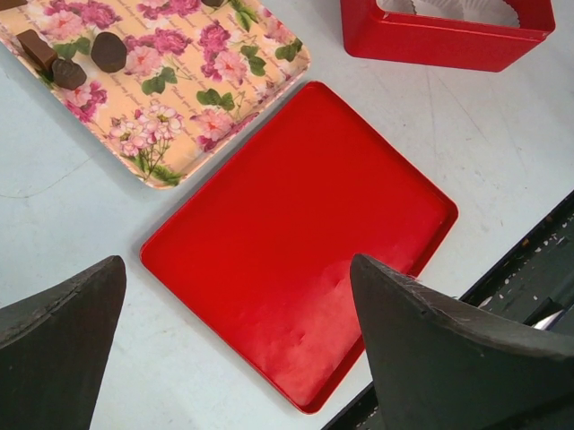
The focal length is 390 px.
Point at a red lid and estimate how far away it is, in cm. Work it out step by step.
Location: (308, 242)
Edges: (221, 337), (395, 149)
Size in the image = √((395 - 221)² + (337 - 149)²) = 256 px
Real size ≈ 24.9 cm
Distance from the camera = focal length × real size / size in the image = 390 × 24.9 / 256 = 37.9 cm
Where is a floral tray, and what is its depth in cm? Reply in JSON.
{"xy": [219, 90], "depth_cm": 37.3}
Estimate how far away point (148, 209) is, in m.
0.34
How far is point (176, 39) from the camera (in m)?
0.38
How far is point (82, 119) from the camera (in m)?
0.33
